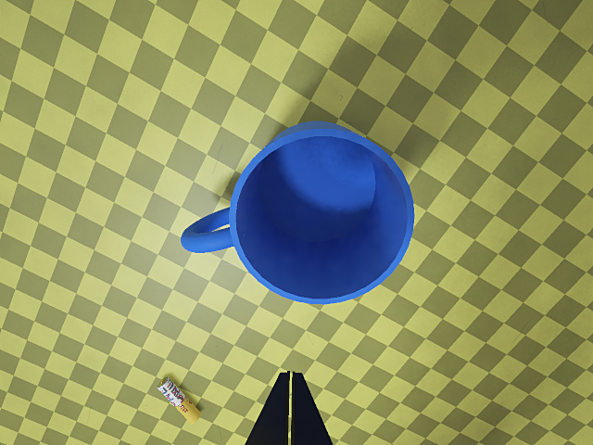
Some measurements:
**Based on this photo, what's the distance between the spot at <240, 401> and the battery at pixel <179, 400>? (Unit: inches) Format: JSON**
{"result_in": 1.9}

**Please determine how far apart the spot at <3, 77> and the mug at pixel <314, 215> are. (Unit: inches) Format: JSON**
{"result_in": 8.2}

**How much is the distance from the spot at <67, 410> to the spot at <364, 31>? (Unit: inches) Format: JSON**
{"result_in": 14.6}

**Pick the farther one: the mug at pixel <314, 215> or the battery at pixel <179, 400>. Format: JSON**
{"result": "battery"}

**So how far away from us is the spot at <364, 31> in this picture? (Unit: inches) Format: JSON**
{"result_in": 7.7}

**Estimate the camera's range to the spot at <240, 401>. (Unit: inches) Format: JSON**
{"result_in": 11.2}

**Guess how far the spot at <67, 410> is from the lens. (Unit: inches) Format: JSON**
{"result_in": 11.5}

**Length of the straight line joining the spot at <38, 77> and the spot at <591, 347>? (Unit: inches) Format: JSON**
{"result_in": 16.7}

